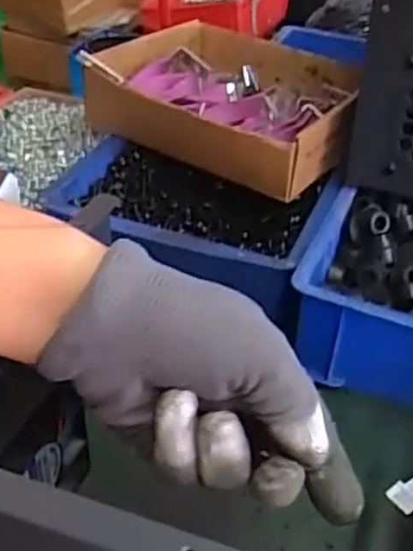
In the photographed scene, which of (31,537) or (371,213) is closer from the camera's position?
(31,537)

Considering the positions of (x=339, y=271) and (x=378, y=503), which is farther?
(x=339, y=271)

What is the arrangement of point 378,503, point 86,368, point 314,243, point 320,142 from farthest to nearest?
point 320,142 > point 314,243 > point 378,503 > point 86,368

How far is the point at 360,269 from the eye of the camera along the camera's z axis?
52.9 cm

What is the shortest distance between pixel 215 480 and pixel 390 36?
36.2cm

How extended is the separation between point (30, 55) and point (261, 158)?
1.644ft

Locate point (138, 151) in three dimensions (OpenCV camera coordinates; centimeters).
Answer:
(-5.7, -10.6, 61.6)

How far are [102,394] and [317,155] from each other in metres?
0.34

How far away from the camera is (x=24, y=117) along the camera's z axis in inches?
27.79

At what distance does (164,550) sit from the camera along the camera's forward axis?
0.23 meters

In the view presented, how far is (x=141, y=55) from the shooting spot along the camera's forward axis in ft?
2.17

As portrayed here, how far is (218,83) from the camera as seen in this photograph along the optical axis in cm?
67.4

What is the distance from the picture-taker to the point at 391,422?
469mm

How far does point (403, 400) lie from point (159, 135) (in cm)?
29.2

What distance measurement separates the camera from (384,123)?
52.6 cm

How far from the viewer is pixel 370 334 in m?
0.46

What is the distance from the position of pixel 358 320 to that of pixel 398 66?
0.630 ft

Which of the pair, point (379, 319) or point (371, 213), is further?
point (371, 213)

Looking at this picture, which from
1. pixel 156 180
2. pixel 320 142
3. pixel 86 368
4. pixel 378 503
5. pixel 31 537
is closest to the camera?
pixel 31 537

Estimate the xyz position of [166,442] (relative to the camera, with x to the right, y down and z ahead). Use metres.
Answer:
(-0.015, 0.064, 0.264)

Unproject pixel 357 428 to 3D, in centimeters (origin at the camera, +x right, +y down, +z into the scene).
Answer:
(10.6, 10.8, 47.3)

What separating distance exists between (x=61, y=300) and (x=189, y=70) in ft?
1.49

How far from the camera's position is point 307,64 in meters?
0.67
